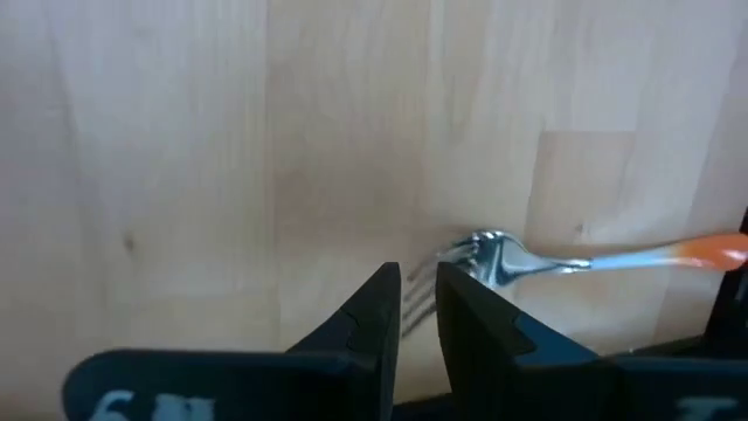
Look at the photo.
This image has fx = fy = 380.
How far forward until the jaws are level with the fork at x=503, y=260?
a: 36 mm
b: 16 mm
a
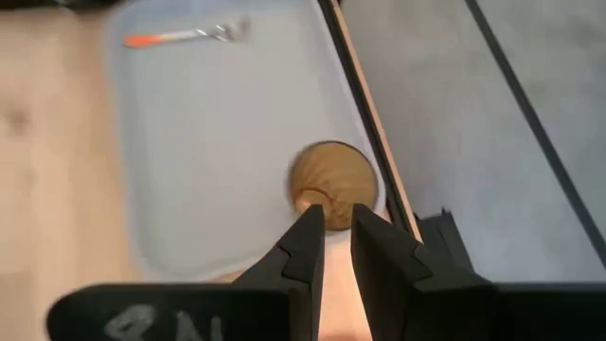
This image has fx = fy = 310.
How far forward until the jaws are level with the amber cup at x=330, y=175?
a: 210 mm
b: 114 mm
a
